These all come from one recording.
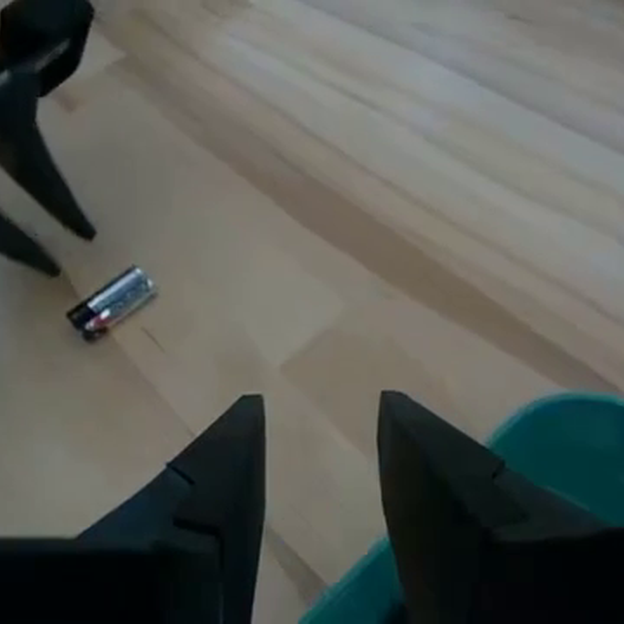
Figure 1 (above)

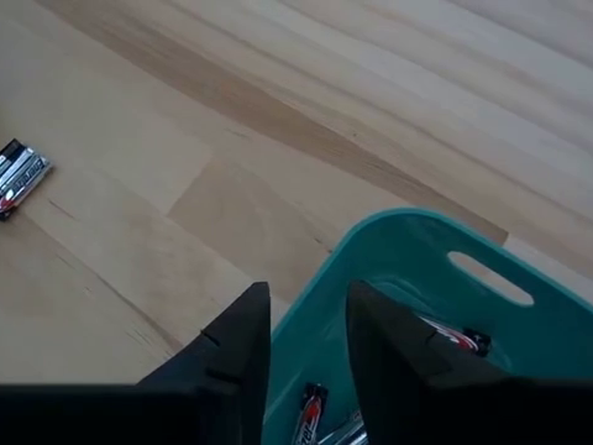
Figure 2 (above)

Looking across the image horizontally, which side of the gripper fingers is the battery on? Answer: left
